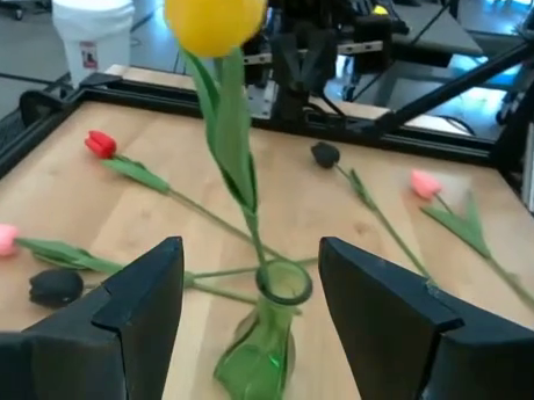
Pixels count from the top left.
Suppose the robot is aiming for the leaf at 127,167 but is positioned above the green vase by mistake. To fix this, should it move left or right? left
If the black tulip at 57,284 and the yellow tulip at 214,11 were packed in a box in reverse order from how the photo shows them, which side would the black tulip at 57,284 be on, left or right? right
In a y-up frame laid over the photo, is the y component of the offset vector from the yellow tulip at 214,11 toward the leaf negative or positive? negative
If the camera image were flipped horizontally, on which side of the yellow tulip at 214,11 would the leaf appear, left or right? right
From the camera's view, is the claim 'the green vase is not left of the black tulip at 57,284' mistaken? no
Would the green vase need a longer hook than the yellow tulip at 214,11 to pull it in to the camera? yes
